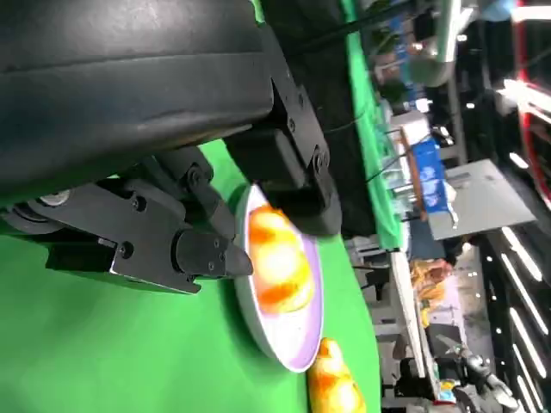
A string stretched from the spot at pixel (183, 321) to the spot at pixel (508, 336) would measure 6.16 metres.
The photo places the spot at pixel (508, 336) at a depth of 4.97 metres.
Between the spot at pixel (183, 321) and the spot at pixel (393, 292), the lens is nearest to the spot at pixel (183, 321).
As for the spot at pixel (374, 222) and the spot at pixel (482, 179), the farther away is the spot at pixel (482, 179).
